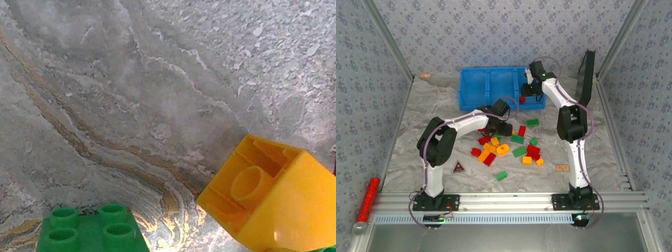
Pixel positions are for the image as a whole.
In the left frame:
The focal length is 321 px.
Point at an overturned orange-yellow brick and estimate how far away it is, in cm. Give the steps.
Position in the image: (280, 199)
Opposite edges: (245, 245), (317, 161)
Size in pixels = sqrt((317 - 245)**2 + (245 - 161)**2) = 111 px
Actual size ~ 3.1 cm
Depth = focal length * actual size / size in pixels = 321 * 3.1 / 111 = 9.0 cm
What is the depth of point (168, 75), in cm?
10.9
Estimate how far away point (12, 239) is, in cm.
11.2
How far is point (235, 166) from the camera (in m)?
0.112
